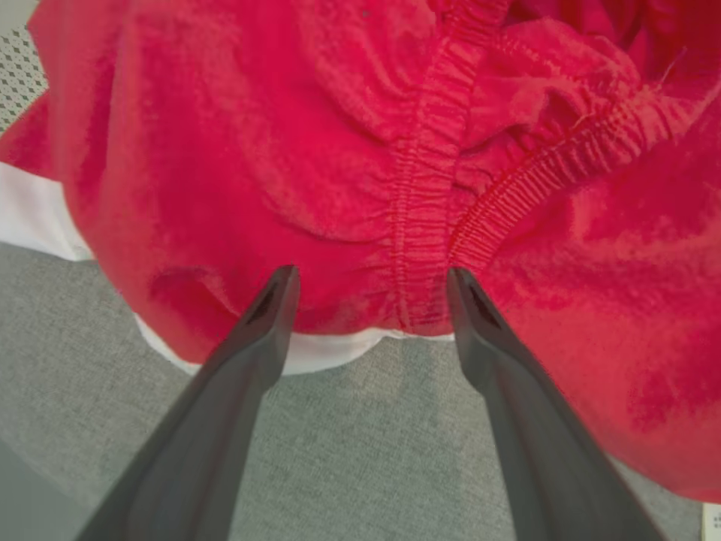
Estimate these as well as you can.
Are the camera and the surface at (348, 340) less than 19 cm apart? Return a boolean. True
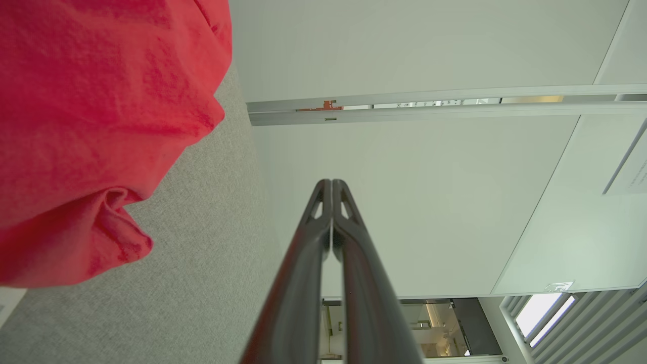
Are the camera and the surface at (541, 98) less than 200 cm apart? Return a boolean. True
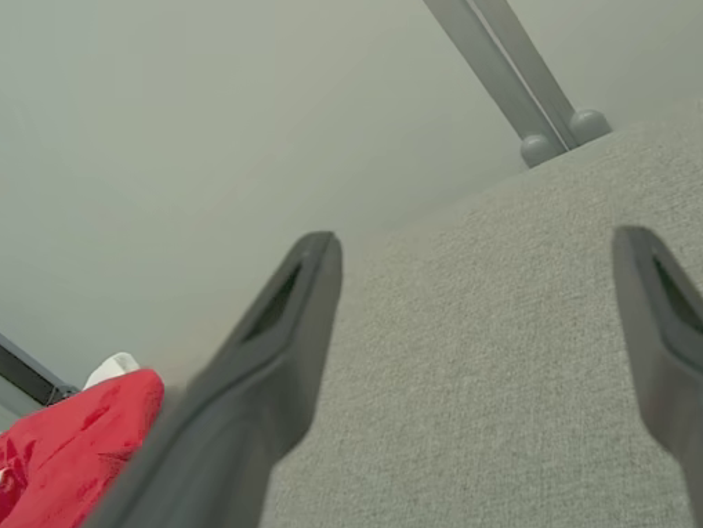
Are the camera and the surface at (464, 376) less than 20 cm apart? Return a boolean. False
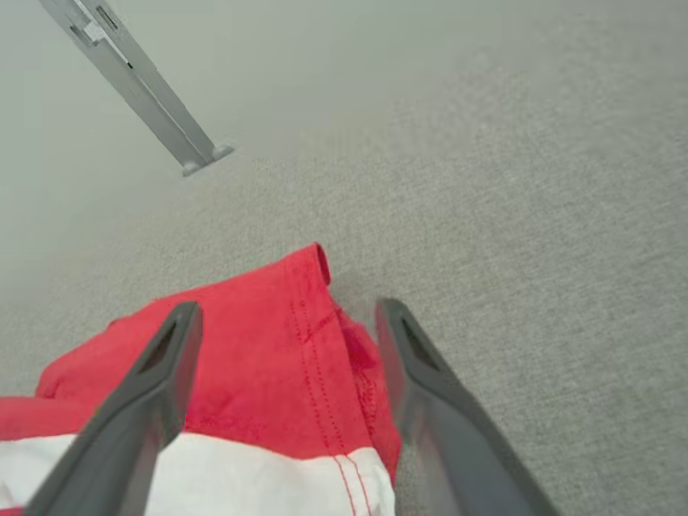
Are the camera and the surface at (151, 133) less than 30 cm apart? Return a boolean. False
